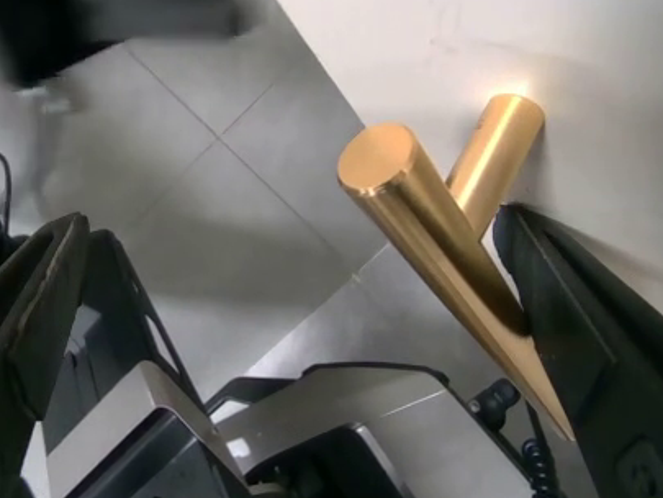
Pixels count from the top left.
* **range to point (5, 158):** 58 cm
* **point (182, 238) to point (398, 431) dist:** 41 cm
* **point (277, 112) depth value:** 74 cm
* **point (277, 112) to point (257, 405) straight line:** 40 cm
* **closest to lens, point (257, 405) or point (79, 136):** Point (79, 136)
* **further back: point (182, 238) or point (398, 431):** Point (182, 238)
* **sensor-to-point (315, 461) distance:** 68 cm
